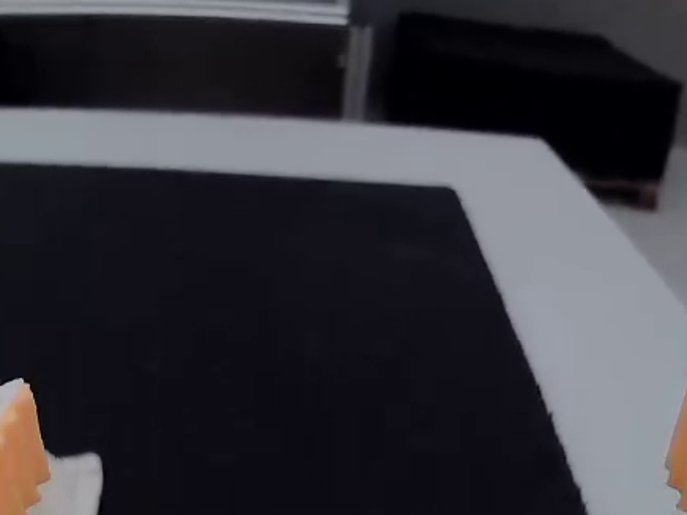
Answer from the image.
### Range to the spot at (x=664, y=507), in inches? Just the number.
18.1

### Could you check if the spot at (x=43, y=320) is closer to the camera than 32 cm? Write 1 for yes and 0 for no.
0

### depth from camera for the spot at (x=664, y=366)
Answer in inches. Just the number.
24.3

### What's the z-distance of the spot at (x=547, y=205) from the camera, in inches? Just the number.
36.3

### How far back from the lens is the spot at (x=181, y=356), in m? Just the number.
0.554

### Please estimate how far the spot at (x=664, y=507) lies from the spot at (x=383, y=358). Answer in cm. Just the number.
21.7

